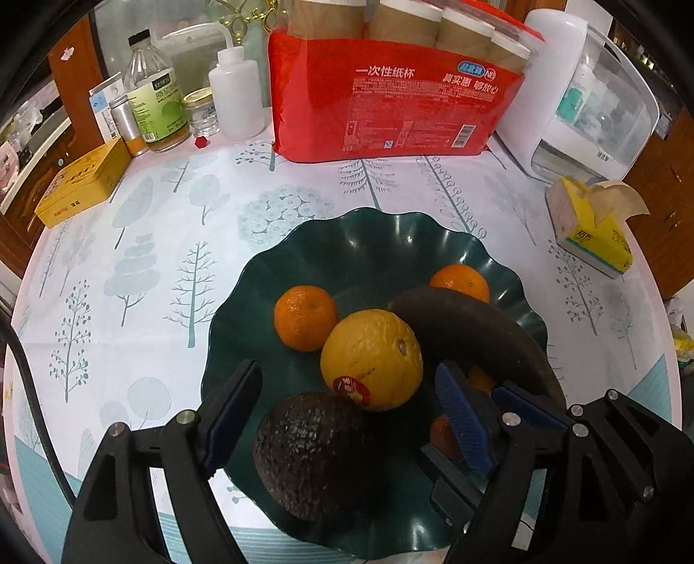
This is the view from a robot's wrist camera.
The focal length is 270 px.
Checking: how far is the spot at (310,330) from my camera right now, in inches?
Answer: approximately 5.8 in
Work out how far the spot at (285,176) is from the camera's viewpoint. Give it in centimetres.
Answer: approximately 25.5 cm
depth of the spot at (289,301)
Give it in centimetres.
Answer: approximately 15.1 cm
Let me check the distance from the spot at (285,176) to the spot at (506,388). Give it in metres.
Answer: approximately 0.265 m
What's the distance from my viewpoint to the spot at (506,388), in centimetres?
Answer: approximately 10.9 cm
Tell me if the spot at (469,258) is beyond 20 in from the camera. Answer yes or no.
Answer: no
